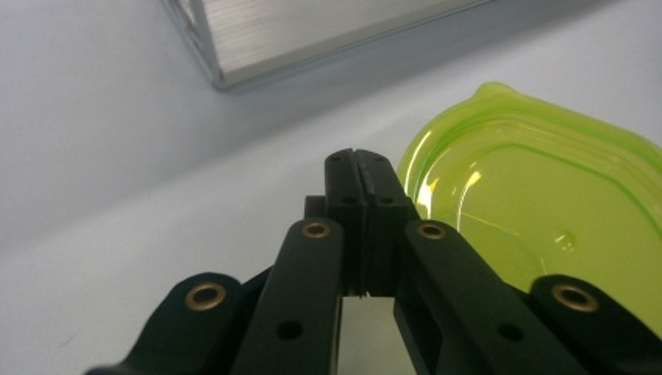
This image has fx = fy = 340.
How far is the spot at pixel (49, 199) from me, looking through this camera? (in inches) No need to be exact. 6
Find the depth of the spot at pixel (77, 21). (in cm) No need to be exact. 21
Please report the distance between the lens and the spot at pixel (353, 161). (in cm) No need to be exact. 12
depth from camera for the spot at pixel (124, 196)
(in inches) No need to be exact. 6
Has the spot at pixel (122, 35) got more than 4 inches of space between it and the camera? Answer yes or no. yes
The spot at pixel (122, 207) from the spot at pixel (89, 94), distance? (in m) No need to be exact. 0.08
